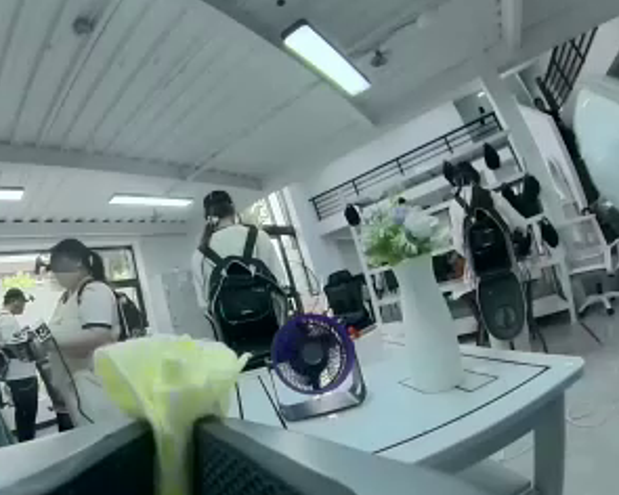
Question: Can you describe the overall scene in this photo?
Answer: This is a bright indoor workspace with a pale ceiling, strip lights and shelving at the back. Several people stand around the room, some with dark gear on their backs. In front of them is a light table with a few items on it, and a pale yellow object is held close to the camera.

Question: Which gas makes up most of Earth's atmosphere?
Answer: Nitrogen

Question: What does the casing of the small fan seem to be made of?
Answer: Plastic

Question: Give me the range from the camera to the spot at pixel [152, 141]. (Unit: meters) Format: JSON
Answer: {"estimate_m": 2.91}

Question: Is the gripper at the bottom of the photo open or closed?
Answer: Closed around a pale yellow object

